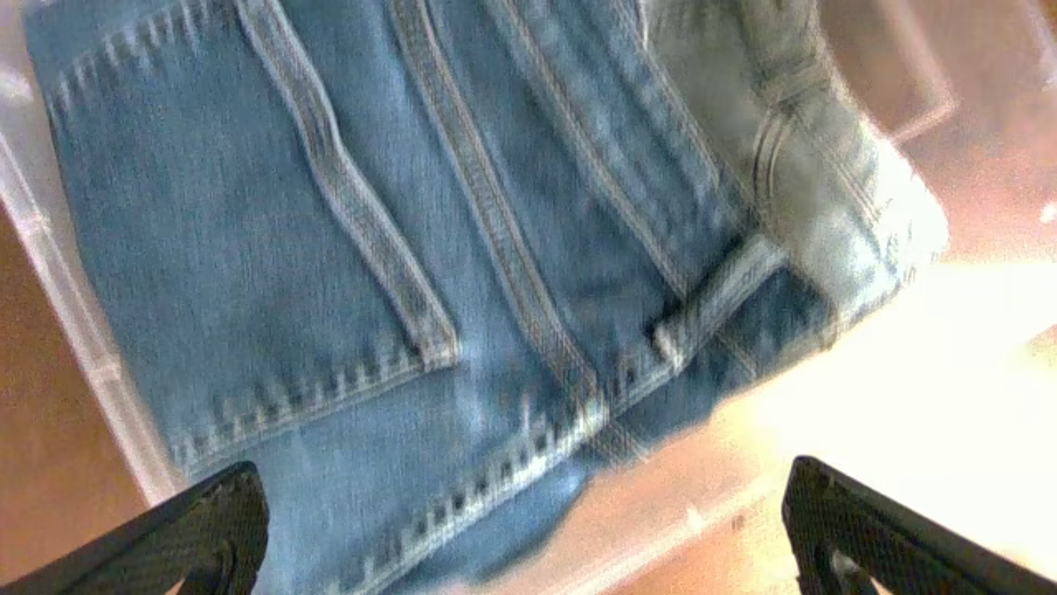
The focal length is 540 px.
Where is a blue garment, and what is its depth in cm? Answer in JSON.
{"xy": [464, 240], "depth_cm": 18.9}
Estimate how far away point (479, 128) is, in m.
0.192
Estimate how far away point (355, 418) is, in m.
0.175
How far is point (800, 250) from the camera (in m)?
0.243
